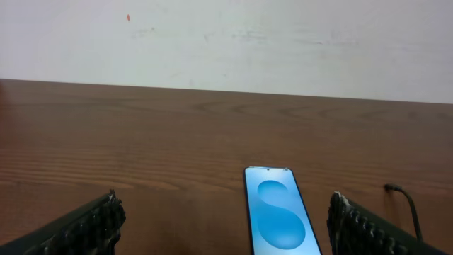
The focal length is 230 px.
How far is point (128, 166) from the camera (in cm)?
35.0
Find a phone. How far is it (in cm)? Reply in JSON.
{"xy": [282, 234], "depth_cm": 26.3}
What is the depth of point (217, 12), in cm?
52.3
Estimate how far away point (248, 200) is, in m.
0.301
